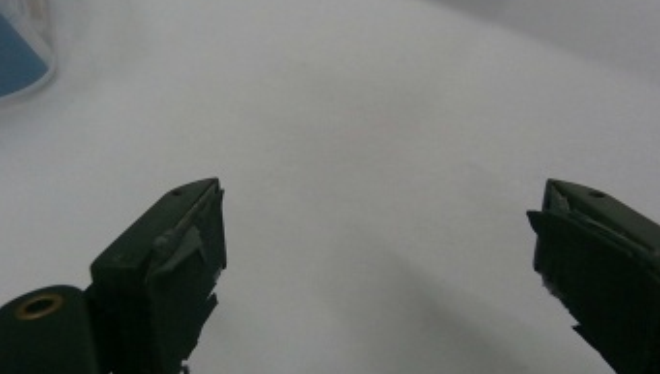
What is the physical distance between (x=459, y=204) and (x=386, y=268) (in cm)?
3.7

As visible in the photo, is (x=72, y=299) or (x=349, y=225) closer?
(x=72, y=299)

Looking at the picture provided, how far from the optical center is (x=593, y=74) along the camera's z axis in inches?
7.20

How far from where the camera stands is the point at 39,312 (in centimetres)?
6.2

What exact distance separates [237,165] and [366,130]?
54mm

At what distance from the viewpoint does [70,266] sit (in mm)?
147

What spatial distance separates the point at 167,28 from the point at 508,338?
198 mm

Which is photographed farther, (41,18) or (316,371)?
(41,18)

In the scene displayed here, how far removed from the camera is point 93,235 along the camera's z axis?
153 millimetres

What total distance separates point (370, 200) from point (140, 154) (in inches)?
3.66

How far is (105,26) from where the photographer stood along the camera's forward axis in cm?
20.6

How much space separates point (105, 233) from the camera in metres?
0.153

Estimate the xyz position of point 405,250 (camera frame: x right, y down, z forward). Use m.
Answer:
(0.026, 0.022, 0.146)

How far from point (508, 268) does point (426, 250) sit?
2.8 cm

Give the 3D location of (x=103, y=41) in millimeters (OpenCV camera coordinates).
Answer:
(-107, -69, 201)

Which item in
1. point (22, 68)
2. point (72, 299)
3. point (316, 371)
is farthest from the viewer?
point (22, 68)

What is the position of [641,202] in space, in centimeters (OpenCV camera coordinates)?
(11.7, 0.6, 15.4)

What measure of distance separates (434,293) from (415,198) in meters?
0.035

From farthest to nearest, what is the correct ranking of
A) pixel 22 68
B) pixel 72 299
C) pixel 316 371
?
pixel 22 68 → pixel 316 371 → pixel 72 299

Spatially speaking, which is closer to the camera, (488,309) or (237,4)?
(488,309)

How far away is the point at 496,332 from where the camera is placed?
0.437 feet

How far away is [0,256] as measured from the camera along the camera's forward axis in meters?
0.150

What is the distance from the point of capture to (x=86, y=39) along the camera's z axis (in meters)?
0.202
